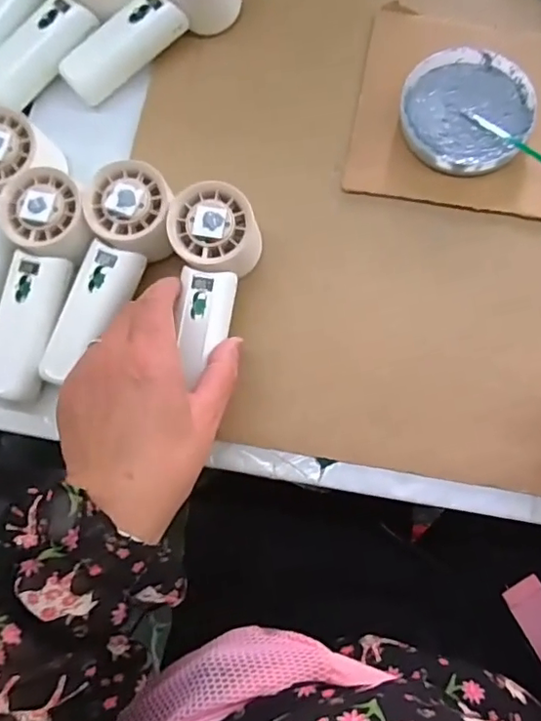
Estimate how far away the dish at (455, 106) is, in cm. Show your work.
Opposite edges: (399, 111), (536, 111)
Physical span ≈ 10.6 cm
Span in pixels = 536 − 399 = 137 px
Focal length ≈ 550 px
Depth = focal length × physical span / span in pixels = 550 × 10.6 / 137 = 42.6 cm
